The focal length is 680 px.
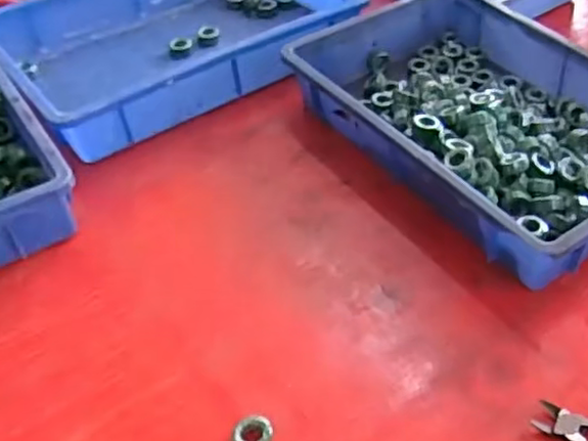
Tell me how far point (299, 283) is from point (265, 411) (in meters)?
0.136

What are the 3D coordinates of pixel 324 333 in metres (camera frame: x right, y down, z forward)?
(0.029, 0.101, 0.619)

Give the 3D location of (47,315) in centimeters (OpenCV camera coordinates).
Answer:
(-22.3, 8.8, 67.8)

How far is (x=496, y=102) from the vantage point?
0.743m

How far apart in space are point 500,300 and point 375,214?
169 mm

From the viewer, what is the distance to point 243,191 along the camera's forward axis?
2.511 feet

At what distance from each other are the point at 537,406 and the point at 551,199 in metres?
0.215

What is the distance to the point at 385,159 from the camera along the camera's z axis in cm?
72.6

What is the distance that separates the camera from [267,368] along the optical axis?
602 millimetres

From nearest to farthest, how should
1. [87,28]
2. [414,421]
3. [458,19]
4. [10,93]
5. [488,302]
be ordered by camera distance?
[414,421], [488,302], [10,93], [458,19], [87,28]

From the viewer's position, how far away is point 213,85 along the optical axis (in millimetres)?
866

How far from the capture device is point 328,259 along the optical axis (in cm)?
68.3

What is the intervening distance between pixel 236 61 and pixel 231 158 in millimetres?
132

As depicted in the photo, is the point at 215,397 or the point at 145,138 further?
the point at 145,138

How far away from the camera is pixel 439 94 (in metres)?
0.785

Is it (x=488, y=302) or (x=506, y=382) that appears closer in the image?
(x=506, y=382)

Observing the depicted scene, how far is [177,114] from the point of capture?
86.0 centimetres

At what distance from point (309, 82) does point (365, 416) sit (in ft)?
1.377

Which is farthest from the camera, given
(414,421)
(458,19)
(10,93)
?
(458,19)

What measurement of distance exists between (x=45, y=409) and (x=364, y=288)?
0.945 feet

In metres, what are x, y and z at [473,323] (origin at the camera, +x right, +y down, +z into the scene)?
(0.166, 0.096, 0.612)

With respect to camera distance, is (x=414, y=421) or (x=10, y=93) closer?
(x=414, y=421)

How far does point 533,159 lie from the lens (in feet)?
2.263
